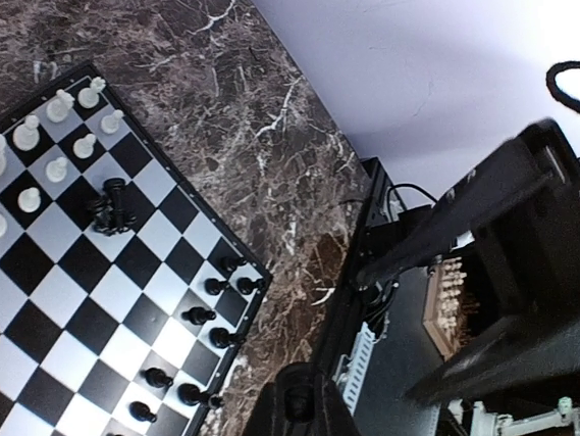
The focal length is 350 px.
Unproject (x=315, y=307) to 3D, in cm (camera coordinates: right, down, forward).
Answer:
(3.2, 11.4, 43.7)

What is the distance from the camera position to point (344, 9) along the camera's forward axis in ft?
1.71

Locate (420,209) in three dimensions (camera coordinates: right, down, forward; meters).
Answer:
(0.189, -0.011, 0.484)

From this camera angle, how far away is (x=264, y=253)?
0.39 meters

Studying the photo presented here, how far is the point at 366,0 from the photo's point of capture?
0.50 meters

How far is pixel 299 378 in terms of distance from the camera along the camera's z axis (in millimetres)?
95

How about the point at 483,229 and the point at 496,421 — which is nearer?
the point at 483,229

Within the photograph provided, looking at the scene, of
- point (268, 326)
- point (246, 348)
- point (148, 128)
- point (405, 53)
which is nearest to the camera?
point (148, 128)

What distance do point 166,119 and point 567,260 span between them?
339 millimetres

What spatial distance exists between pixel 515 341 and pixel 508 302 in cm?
3.5

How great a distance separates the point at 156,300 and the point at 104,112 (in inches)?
6.32

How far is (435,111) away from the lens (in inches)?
23.72

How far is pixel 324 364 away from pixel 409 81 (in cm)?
49.3

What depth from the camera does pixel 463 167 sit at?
667 millimetres

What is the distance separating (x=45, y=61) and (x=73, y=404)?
0.27 meters

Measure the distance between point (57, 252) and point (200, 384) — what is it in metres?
0.16

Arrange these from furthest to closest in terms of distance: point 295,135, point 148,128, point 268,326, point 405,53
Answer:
point 405,53 → point 295,135 → point 268,326 → point 148,128

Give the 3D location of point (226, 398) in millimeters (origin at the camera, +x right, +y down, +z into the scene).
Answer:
(-60, 173, 302)

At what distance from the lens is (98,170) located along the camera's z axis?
24.3 centimetres

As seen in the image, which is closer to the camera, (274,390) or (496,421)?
(274,390)

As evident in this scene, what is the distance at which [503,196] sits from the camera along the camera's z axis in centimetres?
10.3

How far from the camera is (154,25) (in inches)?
13.18

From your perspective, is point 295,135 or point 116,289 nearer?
point 116,289
